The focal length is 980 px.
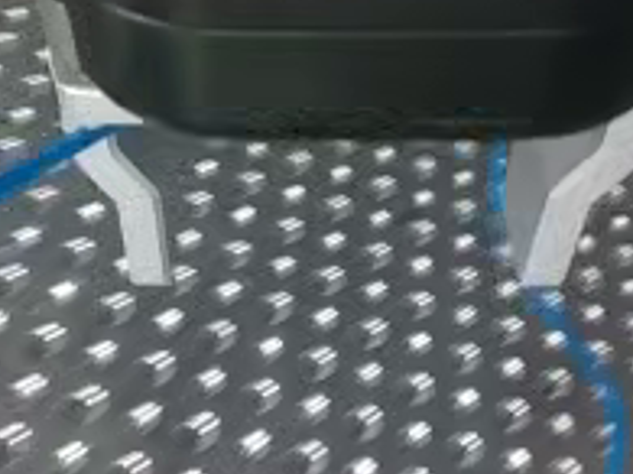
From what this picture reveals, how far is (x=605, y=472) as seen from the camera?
0.273 meters

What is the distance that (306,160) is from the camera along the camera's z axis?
311 millimetres

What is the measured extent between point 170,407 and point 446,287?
3.79 inches

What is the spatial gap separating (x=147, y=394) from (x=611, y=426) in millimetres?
132

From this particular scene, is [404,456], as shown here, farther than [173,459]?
Yes

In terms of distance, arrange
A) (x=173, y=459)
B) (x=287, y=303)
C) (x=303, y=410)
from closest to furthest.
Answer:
(x=173, y=459) < (x=303, y=410) < (x=287, y=303)

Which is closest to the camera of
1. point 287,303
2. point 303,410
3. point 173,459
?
point 173,459

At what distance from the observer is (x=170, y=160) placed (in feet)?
0.963

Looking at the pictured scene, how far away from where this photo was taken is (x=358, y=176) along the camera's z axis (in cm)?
31.4

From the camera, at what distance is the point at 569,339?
11.79 inches

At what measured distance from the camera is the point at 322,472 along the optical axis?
244 mm

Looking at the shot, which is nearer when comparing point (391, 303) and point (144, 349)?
point (144, 349)

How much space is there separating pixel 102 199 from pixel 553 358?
138 mm

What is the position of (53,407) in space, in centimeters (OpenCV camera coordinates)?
(-6.2, 4.0, 23.2)

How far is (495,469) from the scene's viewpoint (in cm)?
26.2

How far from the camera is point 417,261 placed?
0.300 metres

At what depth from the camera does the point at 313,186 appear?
1.000ft

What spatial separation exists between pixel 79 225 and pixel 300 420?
0.080m

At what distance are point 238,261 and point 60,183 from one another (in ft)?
0.180

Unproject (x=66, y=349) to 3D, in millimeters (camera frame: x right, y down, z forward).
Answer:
(-62, 28, 242)

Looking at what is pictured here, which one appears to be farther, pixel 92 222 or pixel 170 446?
pixel 92 222

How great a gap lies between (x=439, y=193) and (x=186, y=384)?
116mm

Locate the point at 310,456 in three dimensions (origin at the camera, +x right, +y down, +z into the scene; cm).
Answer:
(-0.2, 5.4, 24.6)
